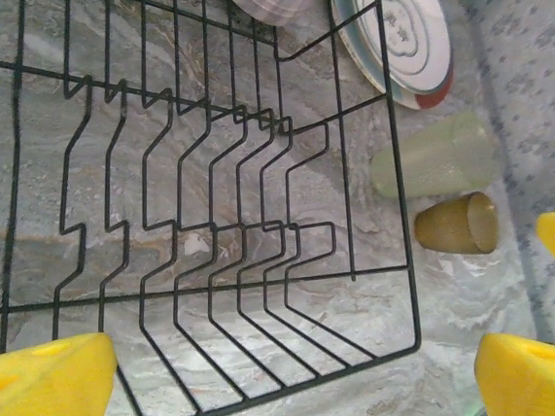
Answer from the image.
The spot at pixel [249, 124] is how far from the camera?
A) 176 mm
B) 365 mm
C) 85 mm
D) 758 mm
B
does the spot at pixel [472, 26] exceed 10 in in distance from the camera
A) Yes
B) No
A
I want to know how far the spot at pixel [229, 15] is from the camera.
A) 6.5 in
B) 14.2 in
B
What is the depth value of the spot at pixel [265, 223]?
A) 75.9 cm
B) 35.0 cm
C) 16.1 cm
B
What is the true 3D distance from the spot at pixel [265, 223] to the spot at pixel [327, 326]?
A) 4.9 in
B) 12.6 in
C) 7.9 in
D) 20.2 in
A
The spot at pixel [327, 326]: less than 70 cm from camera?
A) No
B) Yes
B
